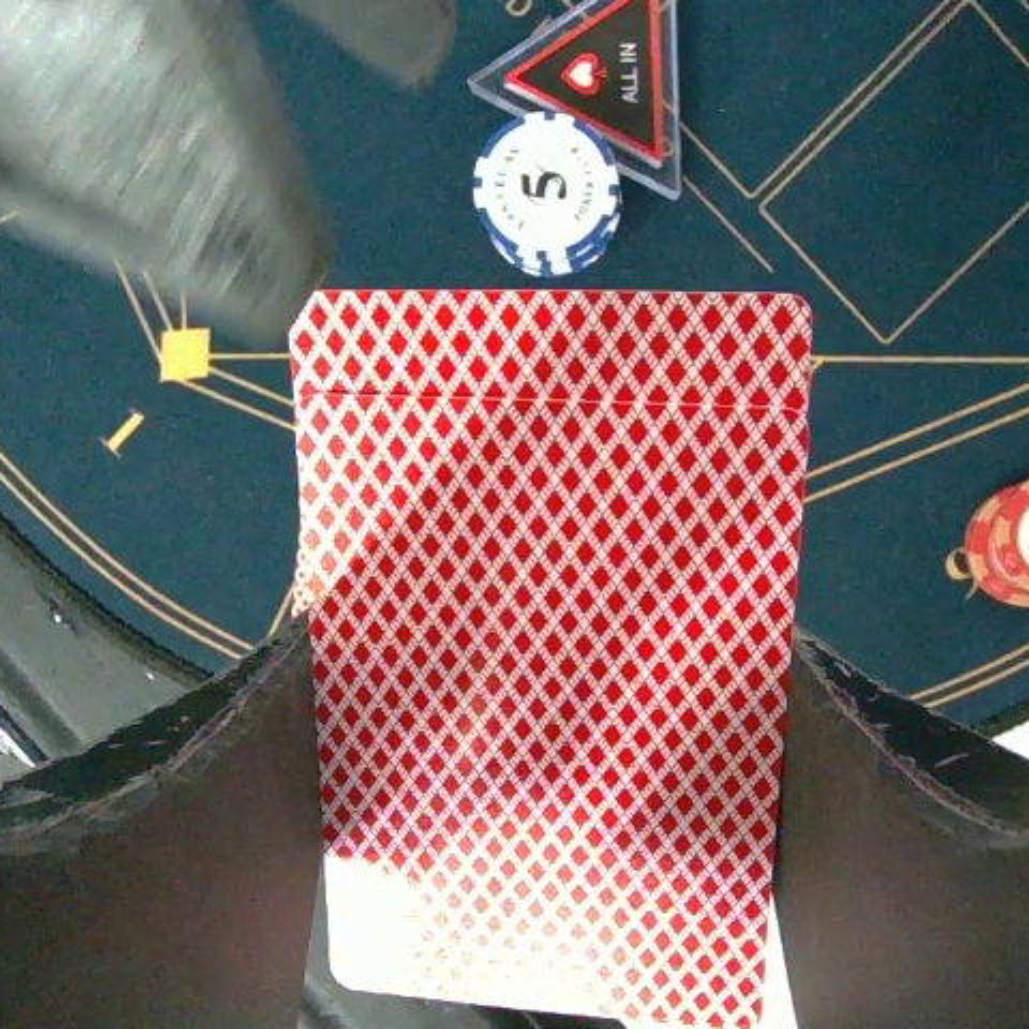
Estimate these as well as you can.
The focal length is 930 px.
Width of the blue-white chip at pixel (543, 176) please. In centimeters, please. Reply in plain English.
Answer:
4.0 centimeters
Need depth of the triangular marker at pixel (594, 69) from the camera. In centimeters, please. Reply in plain English.
Answer:
About 27.4 centimeters from the camera.
Does the red-backed card at pixel (549, 440) or the blue-white chip at pixel (543, 176) sit farther from the camera? Reply in plain English.
Answer:
Farther: the blue-white chip
